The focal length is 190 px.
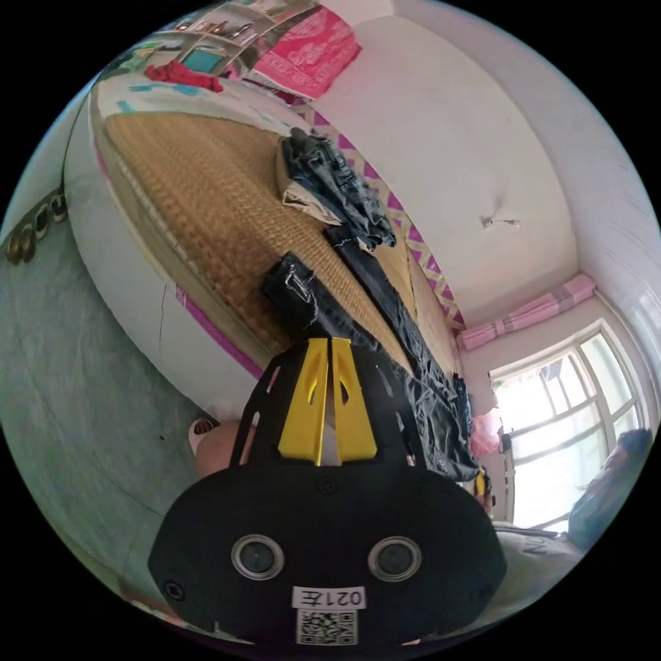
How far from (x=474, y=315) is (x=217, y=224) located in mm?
3361

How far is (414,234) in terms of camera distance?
2184mm

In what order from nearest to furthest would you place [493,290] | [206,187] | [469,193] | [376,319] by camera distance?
1. [206,187]
2. [376,319]
3. [469,193]
4. [493,290]

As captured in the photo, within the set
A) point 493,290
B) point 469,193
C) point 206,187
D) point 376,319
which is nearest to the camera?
point 206,187

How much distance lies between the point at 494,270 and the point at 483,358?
124.8 centimetres

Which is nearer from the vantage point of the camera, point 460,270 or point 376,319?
point 376,319

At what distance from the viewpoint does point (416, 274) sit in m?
1.658

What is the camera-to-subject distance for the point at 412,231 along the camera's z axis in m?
2.166

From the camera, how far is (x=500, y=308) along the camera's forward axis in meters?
2.341

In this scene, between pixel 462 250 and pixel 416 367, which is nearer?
pixel 416 367

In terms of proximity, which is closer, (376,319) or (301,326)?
(301,326)

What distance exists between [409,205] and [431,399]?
2.344 meters

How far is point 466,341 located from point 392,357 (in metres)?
2.645

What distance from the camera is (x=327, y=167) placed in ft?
1.275

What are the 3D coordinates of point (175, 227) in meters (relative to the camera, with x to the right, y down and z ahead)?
(-0.211, -0.146, 0.183)

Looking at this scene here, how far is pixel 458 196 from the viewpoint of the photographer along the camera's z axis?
1.690 metres

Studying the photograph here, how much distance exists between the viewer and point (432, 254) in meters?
2.276

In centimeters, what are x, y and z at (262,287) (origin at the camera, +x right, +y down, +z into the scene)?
(-10.5, -7.3, 27.2)

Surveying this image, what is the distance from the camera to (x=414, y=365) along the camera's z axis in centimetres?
65.3

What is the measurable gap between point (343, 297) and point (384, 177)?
2.374 m

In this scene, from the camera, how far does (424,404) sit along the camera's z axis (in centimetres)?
60.5

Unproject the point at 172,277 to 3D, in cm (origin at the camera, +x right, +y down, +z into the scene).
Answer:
(-20.7, -7.6, 19.2)

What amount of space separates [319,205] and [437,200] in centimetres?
228.6
